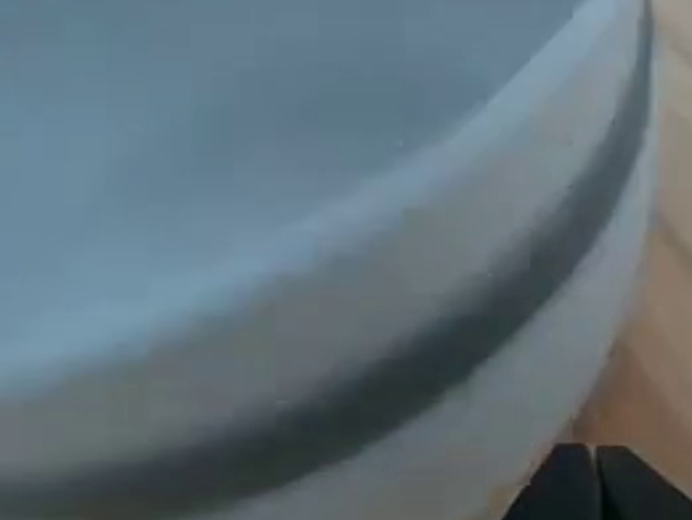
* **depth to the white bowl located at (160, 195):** 22 cm.
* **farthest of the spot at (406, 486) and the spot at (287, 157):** The spot at (287, 157).
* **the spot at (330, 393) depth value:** 11 cm.
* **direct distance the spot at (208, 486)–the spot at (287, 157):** 12 cm.
